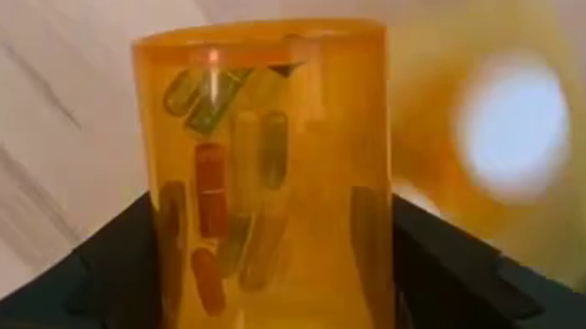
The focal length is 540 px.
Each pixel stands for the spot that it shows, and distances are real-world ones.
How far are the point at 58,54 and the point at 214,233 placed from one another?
0.148m

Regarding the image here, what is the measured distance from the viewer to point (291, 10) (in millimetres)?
224

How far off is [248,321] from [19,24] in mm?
159

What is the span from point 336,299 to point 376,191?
1.8 centimetres

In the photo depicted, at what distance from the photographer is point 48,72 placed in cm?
19.1

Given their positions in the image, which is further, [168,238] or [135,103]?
[135,103]

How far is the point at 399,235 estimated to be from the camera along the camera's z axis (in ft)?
0.289

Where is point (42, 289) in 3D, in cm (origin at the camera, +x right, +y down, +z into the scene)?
(-3.0, 1.5, 6.2)

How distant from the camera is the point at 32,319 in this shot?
0.182 ft

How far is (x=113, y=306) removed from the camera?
61mm

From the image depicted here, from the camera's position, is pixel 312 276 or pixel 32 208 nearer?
pixel 312 276

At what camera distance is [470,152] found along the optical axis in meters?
0.198

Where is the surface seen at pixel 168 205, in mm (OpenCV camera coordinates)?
(-19, 6, 79)

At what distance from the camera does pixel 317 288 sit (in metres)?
0.080

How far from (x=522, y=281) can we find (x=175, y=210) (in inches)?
1.82

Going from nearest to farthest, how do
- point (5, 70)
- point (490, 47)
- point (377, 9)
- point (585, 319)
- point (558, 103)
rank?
1. point (585, 319)
2. point (5, 70)
3. point (558, 103)
4. point (377, 9)
5. point (490, 47)

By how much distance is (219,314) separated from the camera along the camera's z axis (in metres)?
0.077

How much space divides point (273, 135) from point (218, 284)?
0.074 feet

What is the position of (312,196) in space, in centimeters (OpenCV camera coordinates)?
(0.3, 0.4, 7.9)

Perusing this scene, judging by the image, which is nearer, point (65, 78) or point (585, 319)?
point (585, 319)

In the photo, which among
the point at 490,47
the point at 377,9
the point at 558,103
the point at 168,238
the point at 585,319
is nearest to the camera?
the point at 585,319

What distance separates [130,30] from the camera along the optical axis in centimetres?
20.0

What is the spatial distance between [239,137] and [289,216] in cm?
1.3
